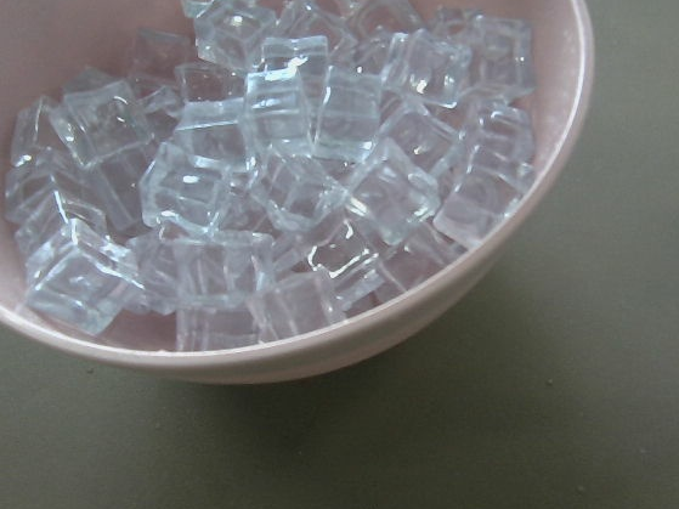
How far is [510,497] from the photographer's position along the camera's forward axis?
0.18 m

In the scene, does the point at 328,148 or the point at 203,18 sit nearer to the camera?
the point at 328,148

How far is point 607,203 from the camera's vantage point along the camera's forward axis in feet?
0.77

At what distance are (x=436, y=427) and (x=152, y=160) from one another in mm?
139

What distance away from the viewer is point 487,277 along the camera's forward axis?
0.22 metres

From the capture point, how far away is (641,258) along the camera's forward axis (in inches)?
8.66

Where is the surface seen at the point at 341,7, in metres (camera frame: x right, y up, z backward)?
(0.001, 0.097, -0.222)

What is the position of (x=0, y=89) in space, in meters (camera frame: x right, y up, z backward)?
(-0.119, 0.058, -0.200)

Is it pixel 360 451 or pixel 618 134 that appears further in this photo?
pixel 618 134

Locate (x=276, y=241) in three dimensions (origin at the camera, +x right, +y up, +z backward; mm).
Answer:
(-19, 4, -173)

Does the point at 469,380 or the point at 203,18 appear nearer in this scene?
the point at 469,380

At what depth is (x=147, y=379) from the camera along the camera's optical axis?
0.717ft

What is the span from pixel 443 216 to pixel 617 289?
94 millimetres

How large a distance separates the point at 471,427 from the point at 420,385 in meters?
0.02

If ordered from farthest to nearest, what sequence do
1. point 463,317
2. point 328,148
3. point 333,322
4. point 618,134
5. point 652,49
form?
point 652,49 > point 618,134 > point 463,317 > point 328,148 > point 333,322

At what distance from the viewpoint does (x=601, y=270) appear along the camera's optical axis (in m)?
0.22

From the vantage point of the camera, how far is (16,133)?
20.3 cm

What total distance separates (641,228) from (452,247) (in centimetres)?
11.1

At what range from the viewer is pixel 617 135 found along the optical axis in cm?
24.8

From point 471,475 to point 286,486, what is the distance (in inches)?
2.50

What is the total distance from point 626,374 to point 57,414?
0.690 feet

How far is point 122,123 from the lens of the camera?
21.0 centimetres

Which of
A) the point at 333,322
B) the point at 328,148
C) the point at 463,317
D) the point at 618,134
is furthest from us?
the point at 618,134
